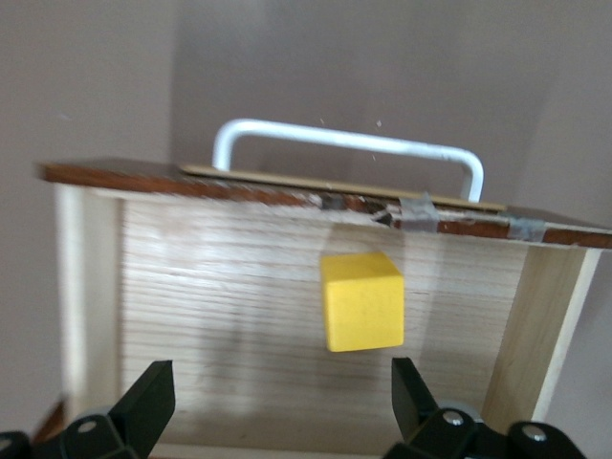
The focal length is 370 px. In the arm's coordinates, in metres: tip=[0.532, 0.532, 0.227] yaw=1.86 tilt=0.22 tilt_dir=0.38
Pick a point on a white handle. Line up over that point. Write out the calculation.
White handle: pixel (234, 129)
Where the gripper would land: (288, 269)
Gap right in the image ~ -0.028 m
Gap up in the image ~ 0.097 m
Image right, in the arm's axes = (cos(yaw), sin(yaw)) = (cos(1.86), sin(1.86)) = (-0.285, 0.958)
Image up, in the arm's axes = (-sin(yaw), cos(yaw)) = (-0.958, -0.285)
Move = gap right * image right + gap up * image up = -0.028 * (-0.285, 0.958) + 0.097 * (-0.958, -0.285) = (-0.085, -0.054) m
Goal = tip + move = (0.532, 0.532) + (-0.085, -0.054) = (0.447, 0.478) m
Length of the move = sqrt((-0.085)**2 + (-0.054)**2) = 0.101 m
Lined up to begin with (within 0.02 m)? 0.101 >= 0.02, so no
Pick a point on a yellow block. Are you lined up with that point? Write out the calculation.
Yellow block: pixel (361, 282)
Where the gripper would land: (288, 269)
Gap right in the image ~ 0.044 m
Gap up in the image ~ 0.012 m, ignoring height (the point only appears below the landing spot because of the viewpoint)
Image right, in the arm's axes = (cos(yaw), sin(yaw)) = (cos(1.86), sin(1.86)) = (-0.285, 0.958)
Image up, in the arm's axes = (-sin(yaw), cos(yaw)) = (-0.958, -0.285)
Move = gap right * image right + gap up * image up = 0.044 * (-0.285, 0.958) + 0.012 * (-0.958, -0.285) = (-0.024, 0.039) m
Goal = tip + move = (0.532, 0.532) + (-0.024, 0.039) = (0.508, 0.571) m
Length of the move = sqrt((-0.024)**2 + 0.039**2) = 0.046 m
Lined up (within 0.02 m)? 0.046 >= 0.02, so no
